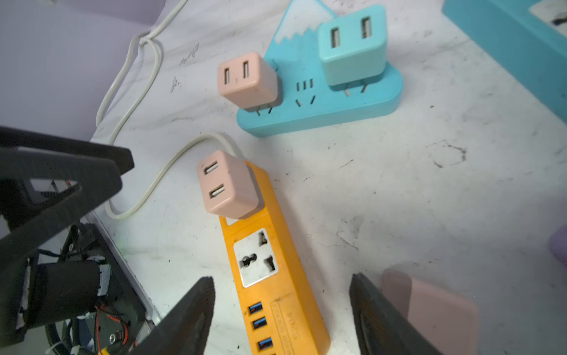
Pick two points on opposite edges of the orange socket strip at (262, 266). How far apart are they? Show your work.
True size ~ 5.5 cm
Edges: (234, 277), (297, 254)
Apparent size = sqrt((297 - 234)**2 + (277 - 254)**2) = 67 px
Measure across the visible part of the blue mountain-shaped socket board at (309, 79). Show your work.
True size ~ 12.4 cm
Edges: (264, 57), (383, 115)
Apparent size = sqrt((383 - 264)**2 + (115 - 57)**2) = 132 px
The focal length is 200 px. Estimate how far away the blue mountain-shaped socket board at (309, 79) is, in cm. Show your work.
Depth = focal length * true size / apparent size = 200 * 12.4 / 132 = 18.8 cm
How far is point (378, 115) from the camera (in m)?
0.175
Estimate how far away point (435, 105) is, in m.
0.164
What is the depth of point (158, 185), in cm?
28.2
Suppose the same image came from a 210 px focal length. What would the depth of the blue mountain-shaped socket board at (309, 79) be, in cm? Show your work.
Depth = focal length * true size / apparent size = 210 * 12.4 / 132 = 19.7 cm
